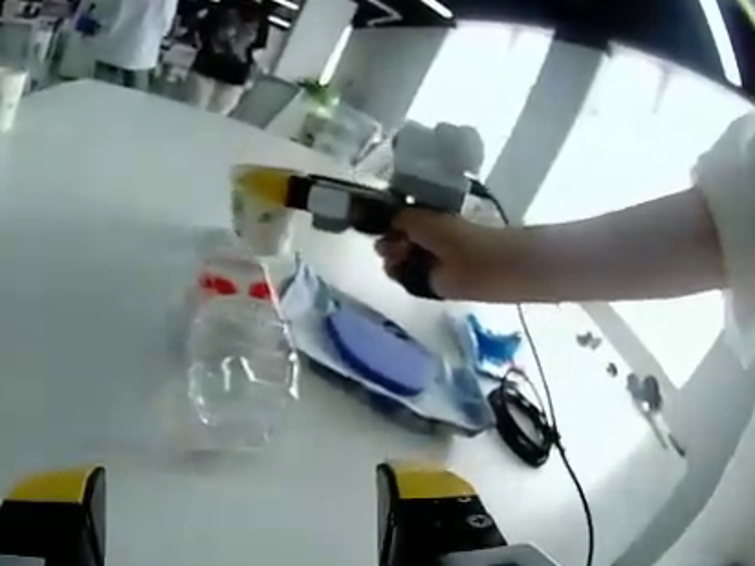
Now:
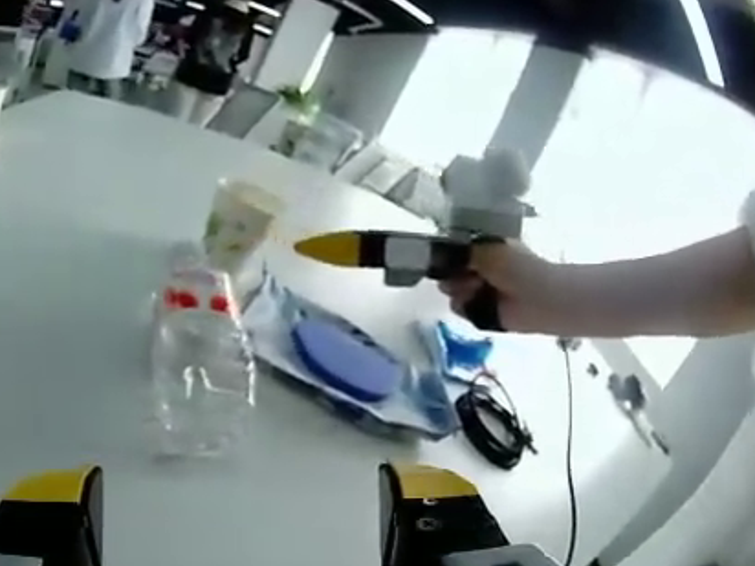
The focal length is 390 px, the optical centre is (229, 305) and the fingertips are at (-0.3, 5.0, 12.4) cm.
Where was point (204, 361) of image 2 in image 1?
[244, 351]
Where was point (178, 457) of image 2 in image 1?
[213, 452]
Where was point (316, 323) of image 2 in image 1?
[349, 313]
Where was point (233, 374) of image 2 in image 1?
[274, 365]
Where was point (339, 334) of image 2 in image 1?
[372, 325]
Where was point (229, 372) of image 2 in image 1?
[270, 363]
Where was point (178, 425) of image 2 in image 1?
[215, 419]
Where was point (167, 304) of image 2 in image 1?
[203, 292]
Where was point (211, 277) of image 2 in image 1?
[249, 264]
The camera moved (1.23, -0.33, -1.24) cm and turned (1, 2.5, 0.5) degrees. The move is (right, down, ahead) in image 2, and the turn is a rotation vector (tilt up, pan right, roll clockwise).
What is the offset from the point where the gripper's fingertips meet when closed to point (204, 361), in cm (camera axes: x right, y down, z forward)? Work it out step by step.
Same point in image 1: (244, 351)
Lens distortion: small
With the camera's turn undone = (244, 351) rotated by (-1, -2.5, -0.5) degrees = (227, 358)
Parallax in x = 227 - 204 = 23 px
Pixels from centre = 227 - 229 = -2 px
Depth = (focal length * move right - pixels from centre * move ahead) / parallax = (390 * 1.23 - (-2) * (-1.24)) / 23 = (479.7 - 2.48) / 23 = 477.22 / 23 = 20.7 cm
Right of the camera = (x - centre x) * depth / focal length = (204 - 229) * 20.7 / 390 = -1.3 cm
Down from the camera = (y - centre y) * depth / focal length = (361 - 305) * 20.7 / 390 = 3.0 cm
From the fingertips = (right, down, depth) - fingertips = (-1.3, 3.0, 20.7) - (-0.3, 5.0, 12.4) = (-1.0, -2.0, 8.3) cm
Between the fingers? no
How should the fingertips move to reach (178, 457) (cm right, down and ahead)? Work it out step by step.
Same point in image 1: (213, 452)
Lens distortion: too large to triangulate
Depth by eye: about 20.2 cm
Right of the camera: about -2.8 cm
Down from the camera: about 8.3 cm
From the fingertips = (right, down, depth) - fingertips = (-2.8, 8.3, 20.2) - (-0.3, 5.0, 12.4) = (-2.5, 3.3, 7.8) cm
Between the fingers? no
